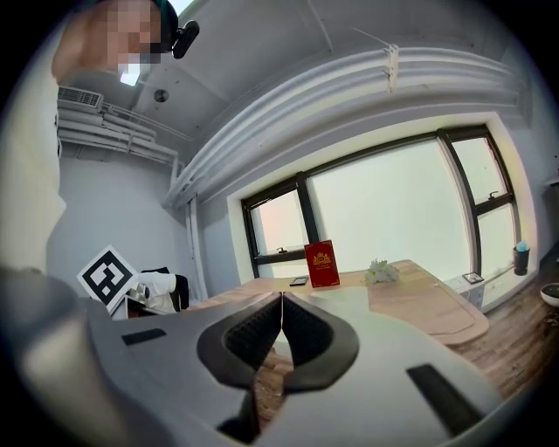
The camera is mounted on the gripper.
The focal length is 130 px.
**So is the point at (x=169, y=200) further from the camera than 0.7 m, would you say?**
Yes.

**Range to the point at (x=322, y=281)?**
Around 0.73 m.

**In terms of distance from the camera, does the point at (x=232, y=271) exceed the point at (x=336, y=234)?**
Yes.

